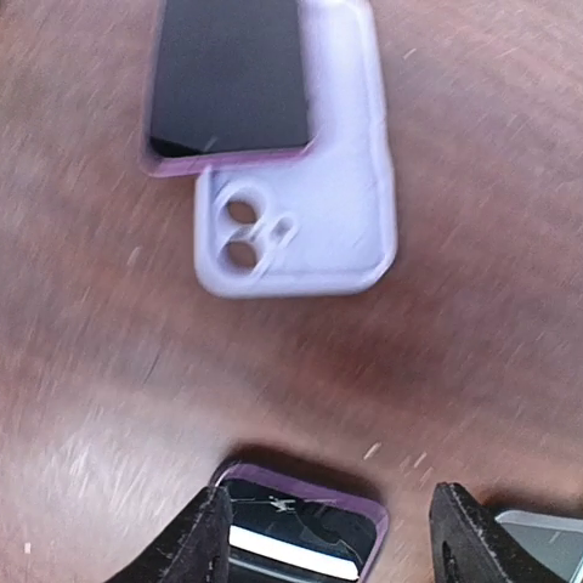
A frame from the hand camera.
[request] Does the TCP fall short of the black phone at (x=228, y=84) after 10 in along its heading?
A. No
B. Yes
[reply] A
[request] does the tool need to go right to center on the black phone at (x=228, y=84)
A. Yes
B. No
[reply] B
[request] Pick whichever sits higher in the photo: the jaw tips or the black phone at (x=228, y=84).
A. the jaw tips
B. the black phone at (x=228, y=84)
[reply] B
